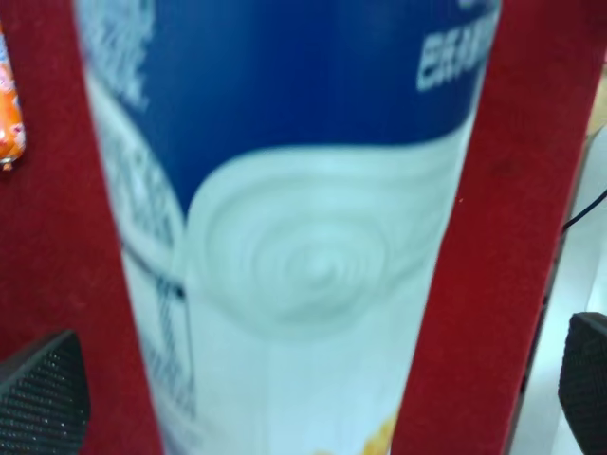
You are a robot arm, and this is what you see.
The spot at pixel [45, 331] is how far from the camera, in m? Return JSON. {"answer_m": 0.364}
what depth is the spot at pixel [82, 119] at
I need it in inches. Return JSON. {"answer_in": 15.4}
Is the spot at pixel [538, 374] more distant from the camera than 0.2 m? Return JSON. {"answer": true}
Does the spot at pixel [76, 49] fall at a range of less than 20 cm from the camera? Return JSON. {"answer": false}
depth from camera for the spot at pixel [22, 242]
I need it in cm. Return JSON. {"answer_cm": 37.6}
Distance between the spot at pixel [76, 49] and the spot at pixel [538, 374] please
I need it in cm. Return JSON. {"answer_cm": 40.6}
